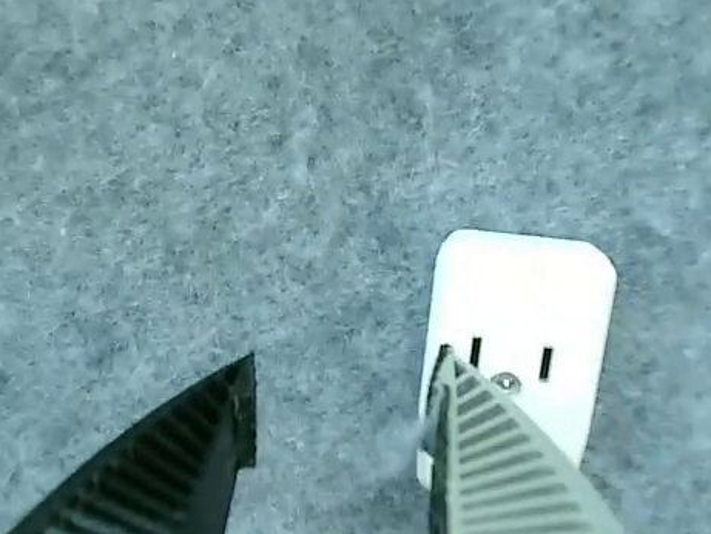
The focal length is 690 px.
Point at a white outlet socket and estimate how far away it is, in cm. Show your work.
Position in the image: (525, 318)
Edge pixels: (428, 326), (601, 357)
Apparent size = √((601 - 428)² + (357 - 326)²) = 176 px
True size ≈ 3.3 cm
Distance = focal length · true size / apparent size = 690 · 3.3 / 176 = 12.9 cm
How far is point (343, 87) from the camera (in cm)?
13.5
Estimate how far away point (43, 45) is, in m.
0.137
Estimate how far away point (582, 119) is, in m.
0.132
